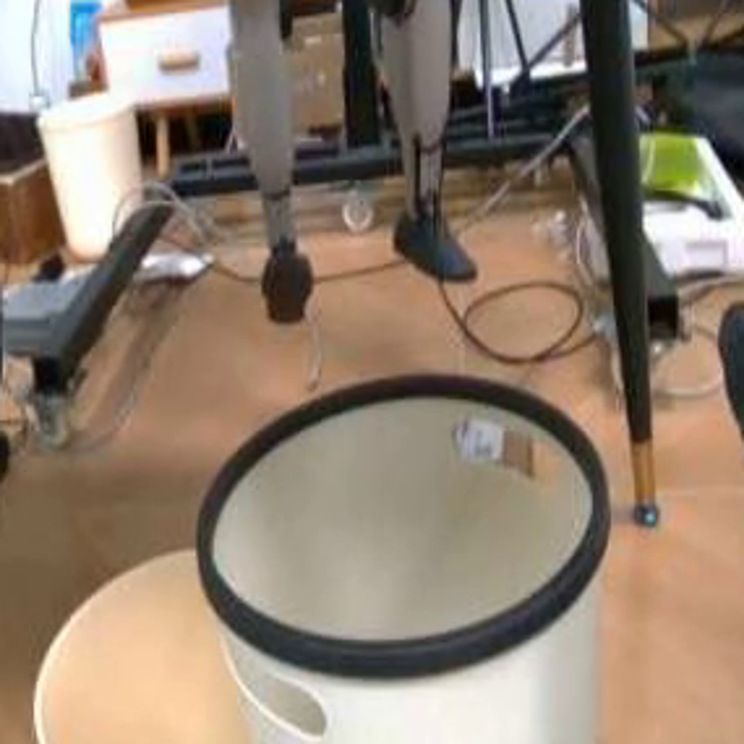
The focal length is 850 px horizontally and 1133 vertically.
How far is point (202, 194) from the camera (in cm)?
201.8
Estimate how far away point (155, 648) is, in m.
0.76
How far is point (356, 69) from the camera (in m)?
1.90
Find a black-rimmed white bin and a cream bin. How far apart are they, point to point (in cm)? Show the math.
Black-rimmed white bin: pixel (403, 604), depth ≈ 59.2 cm
Cream bin: pixel (139, 737), depth ≈ 77.0 cm
Gap across the image ≈ 25.5 cm
Depth gap = 77.0 - 59.2 = 17.8 cm
Total distance = √(gap across the image² + depth gap²) = √(25.5² + 17.8²) = 31.1 cm
